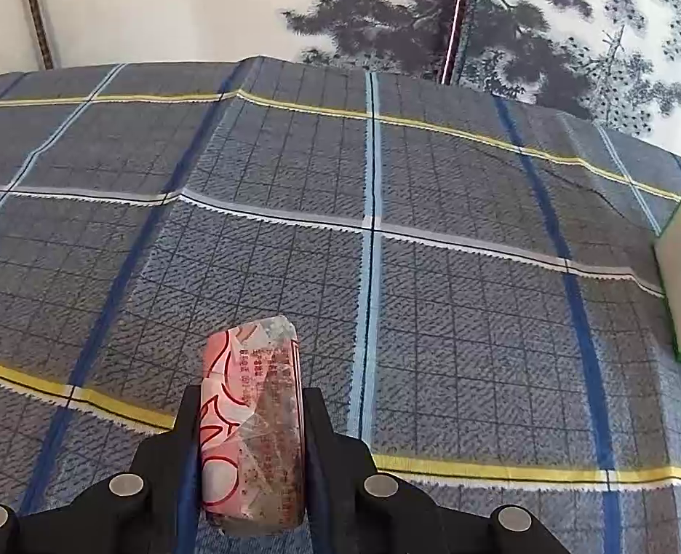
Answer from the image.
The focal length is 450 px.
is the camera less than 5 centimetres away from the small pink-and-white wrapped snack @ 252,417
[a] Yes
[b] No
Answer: b
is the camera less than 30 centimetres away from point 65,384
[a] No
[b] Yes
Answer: b
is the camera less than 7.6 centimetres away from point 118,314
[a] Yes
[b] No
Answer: b
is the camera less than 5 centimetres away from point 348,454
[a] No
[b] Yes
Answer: a
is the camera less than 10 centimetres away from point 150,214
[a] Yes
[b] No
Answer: b
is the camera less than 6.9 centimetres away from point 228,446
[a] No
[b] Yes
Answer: a
